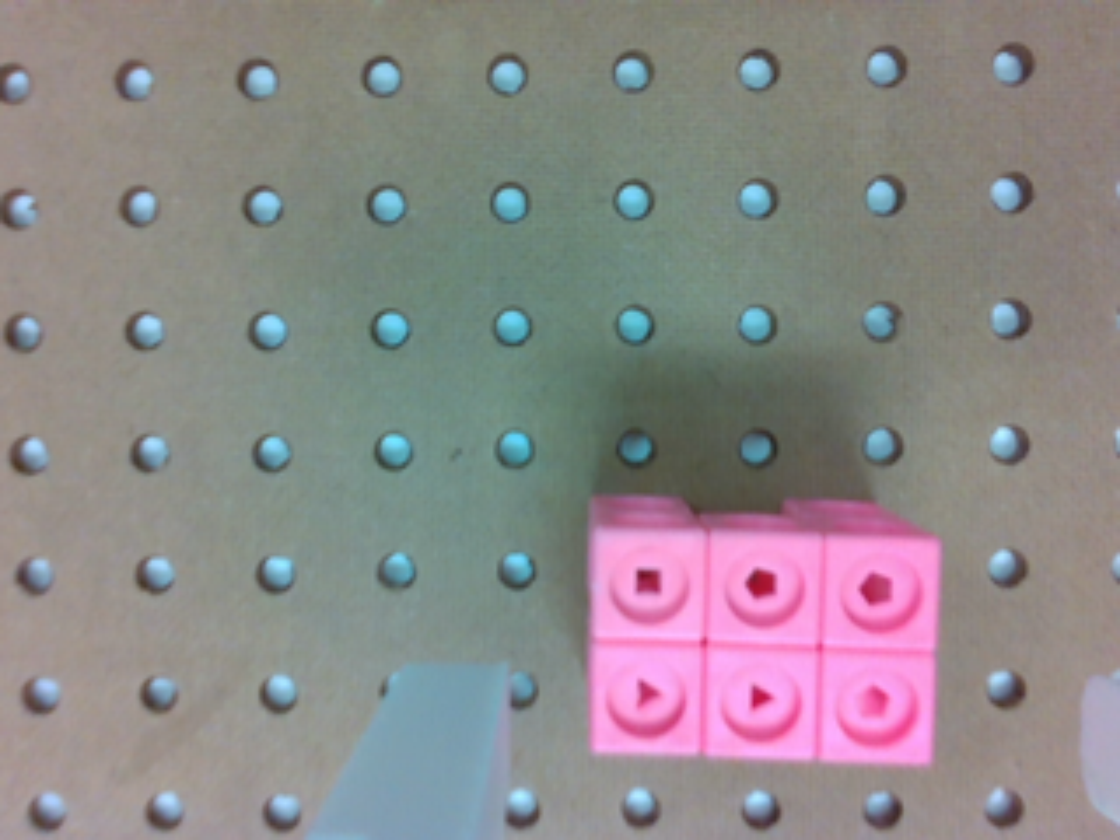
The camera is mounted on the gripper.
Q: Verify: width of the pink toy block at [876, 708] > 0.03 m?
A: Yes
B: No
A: B
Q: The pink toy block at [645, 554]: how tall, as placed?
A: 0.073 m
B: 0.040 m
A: B
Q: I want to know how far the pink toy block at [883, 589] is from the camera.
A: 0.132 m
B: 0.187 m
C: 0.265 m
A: B
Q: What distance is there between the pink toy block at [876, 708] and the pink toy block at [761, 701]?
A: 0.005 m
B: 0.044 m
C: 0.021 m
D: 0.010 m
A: C
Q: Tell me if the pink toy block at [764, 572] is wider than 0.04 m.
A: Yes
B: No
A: B
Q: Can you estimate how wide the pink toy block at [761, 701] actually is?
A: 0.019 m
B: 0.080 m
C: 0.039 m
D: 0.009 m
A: A
